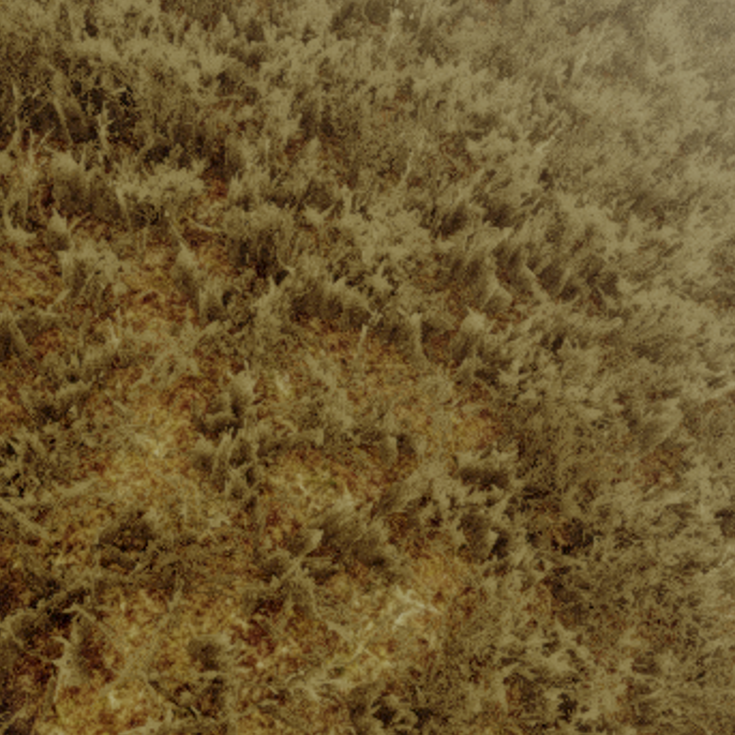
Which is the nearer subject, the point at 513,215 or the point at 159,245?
the point at 159,245

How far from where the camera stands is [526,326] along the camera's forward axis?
384 cm

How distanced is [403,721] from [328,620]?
20.8 inches

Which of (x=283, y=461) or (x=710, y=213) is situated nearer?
(x=283, y=461)

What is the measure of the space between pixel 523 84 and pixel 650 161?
1.04 metres

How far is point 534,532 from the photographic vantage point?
3.47m

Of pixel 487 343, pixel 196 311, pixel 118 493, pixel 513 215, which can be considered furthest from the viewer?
pixel 513 215

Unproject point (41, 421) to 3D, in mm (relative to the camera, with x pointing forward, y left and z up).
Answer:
(3017, 1436, -244)

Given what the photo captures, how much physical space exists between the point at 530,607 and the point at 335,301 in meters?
1.87

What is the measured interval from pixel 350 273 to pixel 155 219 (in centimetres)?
108

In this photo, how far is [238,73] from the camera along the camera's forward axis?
14.0 ft

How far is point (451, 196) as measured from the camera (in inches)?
161

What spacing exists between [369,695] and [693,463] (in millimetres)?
2245

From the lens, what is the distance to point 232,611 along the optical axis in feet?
9.61

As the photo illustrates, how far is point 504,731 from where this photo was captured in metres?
3.04

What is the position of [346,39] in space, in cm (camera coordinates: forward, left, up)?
(511, 15, 236)

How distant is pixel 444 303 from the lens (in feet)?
13.3

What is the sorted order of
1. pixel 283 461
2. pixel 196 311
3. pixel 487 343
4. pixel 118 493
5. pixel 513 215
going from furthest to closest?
pixel 513 215 > pixel 487 343 > pixel 196 311 > pixel 283 461 > pixel 118 493

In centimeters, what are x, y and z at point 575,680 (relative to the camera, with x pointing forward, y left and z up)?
(324, -101, -152)

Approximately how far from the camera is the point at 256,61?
4.71 meters

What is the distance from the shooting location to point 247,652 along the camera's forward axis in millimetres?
2865

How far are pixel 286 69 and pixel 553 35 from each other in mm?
2488

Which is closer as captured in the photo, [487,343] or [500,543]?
[500,543]
